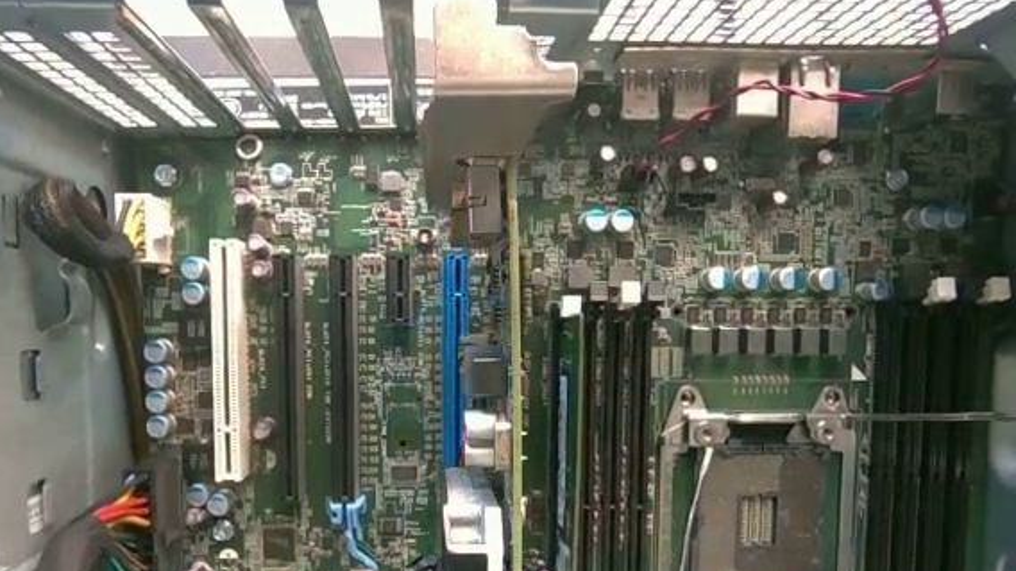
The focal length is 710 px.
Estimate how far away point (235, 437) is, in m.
0.250
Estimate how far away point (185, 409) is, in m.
0.261
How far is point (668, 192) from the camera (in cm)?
25.8
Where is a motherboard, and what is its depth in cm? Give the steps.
Position in the image: (755, 319)
Opposite edges: (147, 407), (978, 423)
Size in pixels = √((978 - 147)² + (423 - 407)²) = 831 px
True size ≈ 31.3 cm
Depth = focal length × true size / size in pixels = 710 × 31.3 / 831 = 26.7 cm
